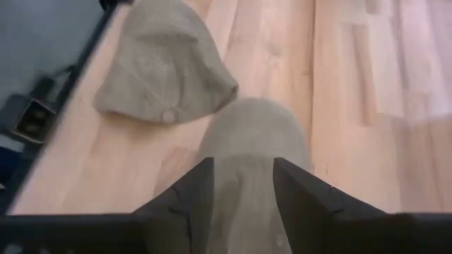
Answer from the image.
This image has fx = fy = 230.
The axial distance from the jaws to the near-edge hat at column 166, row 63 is 21.6cm.
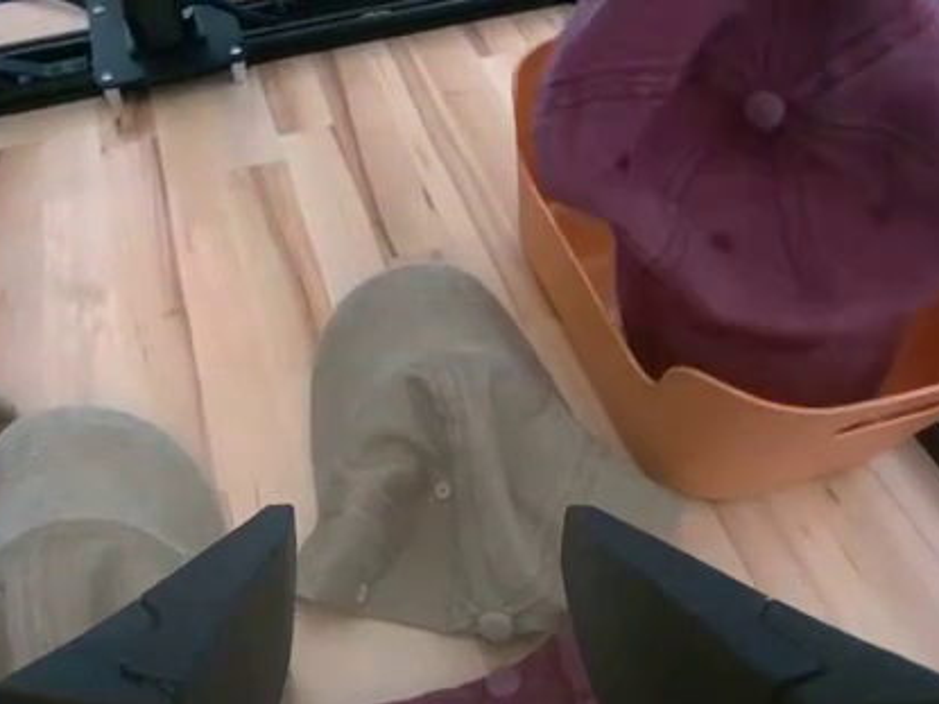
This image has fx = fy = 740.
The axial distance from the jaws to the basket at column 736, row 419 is 19.3cm.
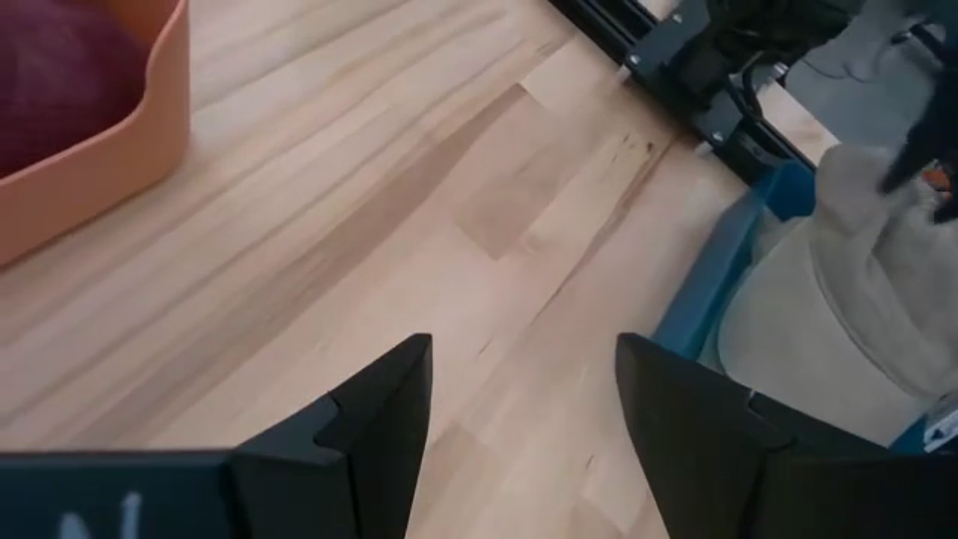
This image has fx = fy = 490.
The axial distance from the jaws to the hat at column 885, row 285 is 21.0cm.
